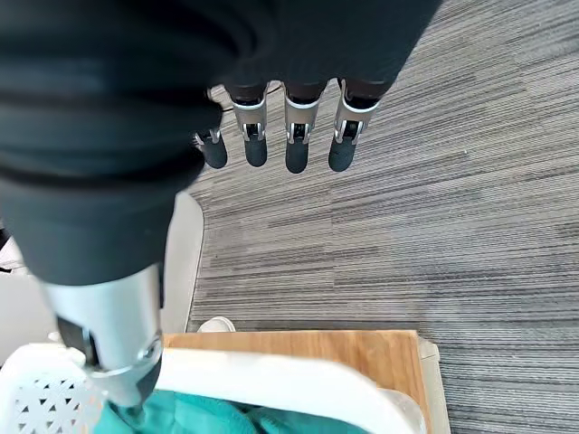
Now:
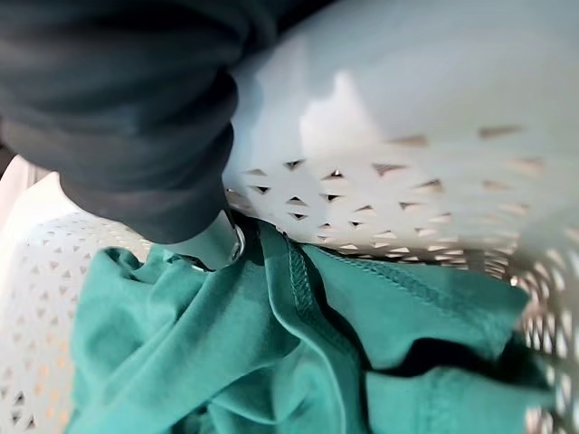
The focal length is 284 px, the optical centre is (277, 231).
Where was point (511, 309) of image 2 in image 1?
out of view
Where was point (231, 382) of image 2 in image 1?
out of view
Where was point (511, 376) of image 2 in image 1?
out of view
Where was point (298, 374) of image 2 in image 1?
out of view
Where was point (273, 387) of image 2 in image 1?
out of view
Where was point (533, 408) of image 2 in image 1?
out of view
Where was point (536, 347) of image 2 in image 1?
out of view
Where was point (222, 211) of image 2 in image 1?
on the gripper
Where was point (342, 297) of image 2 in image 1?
out of view
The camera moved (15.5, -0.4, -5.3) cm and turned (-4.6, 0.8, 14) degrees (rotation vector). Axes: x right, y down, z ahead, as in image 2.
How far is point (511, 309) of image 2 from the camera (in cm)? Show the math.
In image 1: out of view, so can't triangulate
Depth: about 8.9 cm
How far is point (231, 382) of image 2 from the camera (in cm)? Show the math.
In image 1: out of view, so can't triangulate
Depth: about 10.8 cm
